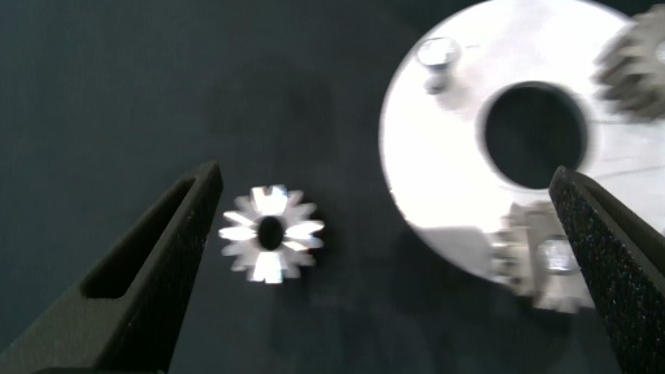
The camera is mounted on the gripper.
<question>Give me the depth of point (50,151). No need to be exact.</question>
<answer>The camera is 23 cm from point (50,151).</answer>
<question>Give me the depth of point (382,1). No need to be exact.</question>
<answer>The camera is 22 cm from point (382,1).</answer>
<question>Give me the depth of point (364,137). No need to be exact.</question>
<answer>The camera is 21 cm from point (364,137).</answer>
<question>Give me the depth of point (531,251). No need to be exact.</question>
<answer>The camera is 16 cm from point (531,251).</answer>
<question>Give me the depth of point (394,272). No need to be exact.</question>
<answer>The camera is 19 cm from point (394,272).</answer>
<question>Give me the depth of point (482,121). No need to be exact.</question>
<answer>The camera is 19 cm from point (482,121).</answer>
